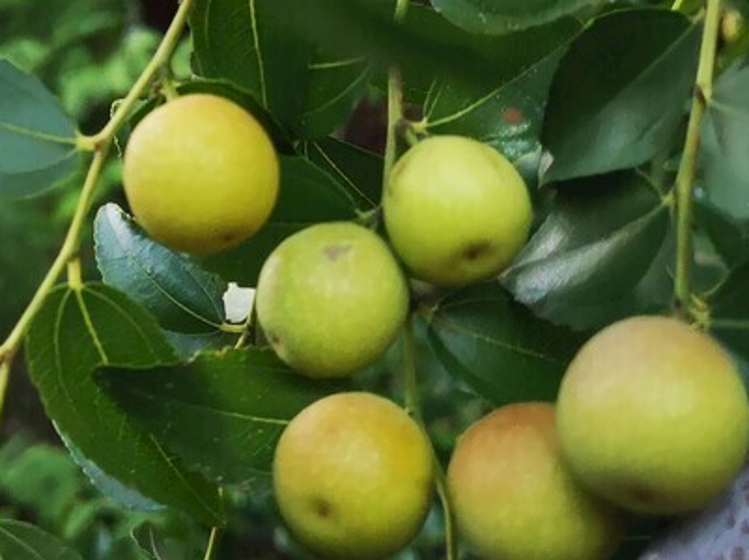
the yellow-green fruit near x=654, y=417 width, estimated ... 26 mm.
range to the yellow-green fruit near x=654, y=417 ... 219 mm.
